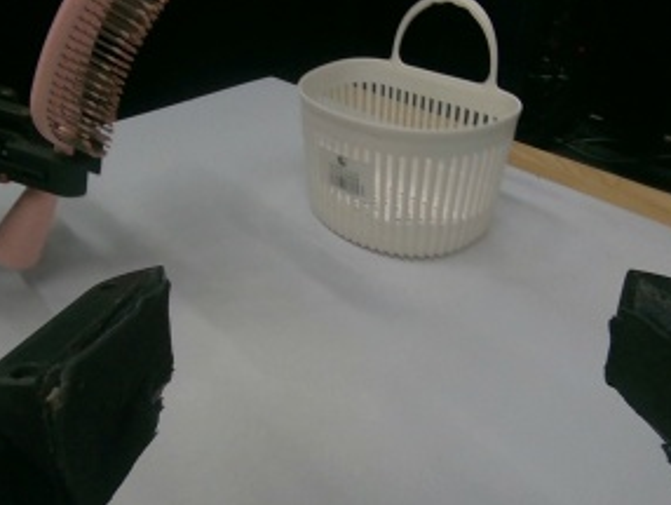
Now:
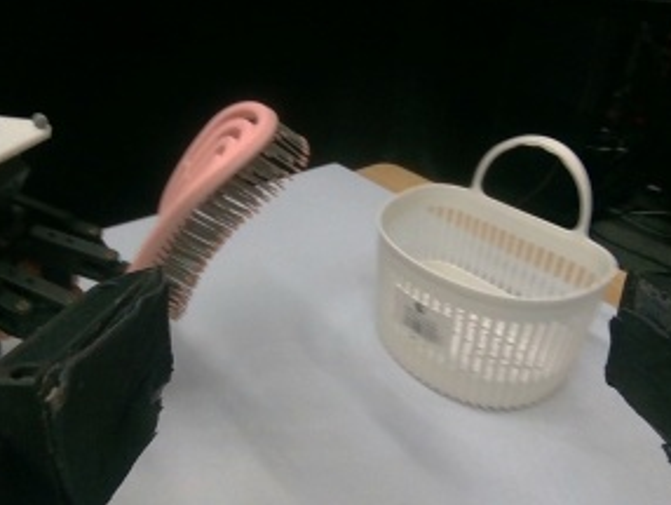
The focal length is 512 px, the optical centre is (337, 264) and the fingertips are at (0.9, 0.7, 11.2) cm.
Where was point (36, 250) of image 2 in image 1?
out of view
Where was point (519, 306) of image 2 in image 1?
[433, 139]
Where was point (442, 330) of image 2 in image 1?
[364, 179]
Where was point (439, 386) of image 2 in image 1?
[369, 242]
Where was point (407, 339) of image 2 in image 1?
[334, 199]
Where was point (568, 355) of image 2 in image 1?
[488, 195]
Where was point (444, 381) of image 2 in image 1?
[373, 236]
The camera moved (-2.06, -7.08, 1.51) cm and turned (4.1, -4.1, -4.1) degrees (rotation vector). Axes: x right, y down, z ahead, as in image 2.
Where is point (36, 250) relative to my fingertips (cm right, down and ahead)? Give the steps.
Same point in image 1: out of view, so can't triangulate
Estimated depth ≈ 28.1 cm
Right of the camera ≈ -16.7 cm
Down from the camera ≈ -0.8 cm
Offset = (right, down, depth) − fingertips = (-16.7, -0.8, 28.1) − (0.9, 0.7, 11.2) = (-17.6, -1.5, 16.9) cm
Between the fingers? no
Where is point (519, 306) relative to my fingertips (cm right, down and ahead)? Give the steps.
Same point in image 1: (433, 139)
Lens distortion: small
With the camera's turn undone = (433, 139) rotated by (-4.1, 4.1, 4.1) degrees = (477, 184)
Disparity in y = 184 − 306 = -122 px
Pixels from centre = 184 − 264 = -80 px
Depth = (focal length × move down − pixels from centre × move ahead) / disparity = (512 × (-7.08) − (-80) × 1.51) / (-122) = (-3624.96 − (-120.8)) / (-122) = -3504.16 / (-122) = 28.7 cm
Right of the camera = (x − centre x) × depth / focal length = (519 − 337) × 28.7 / 512 = 10.2 cm
Down from the camera = (y − centre y) × depth / focal length = (306 − 264) × 28.7 / 512 = 2.4 cm
Offset = (right, down, depth) − fingertips = (10.2, 2.4, 28.7) − (0.9, 0.7, 11.2) = (9.3, 1.7, 17.5) cm
Between the fingers? no
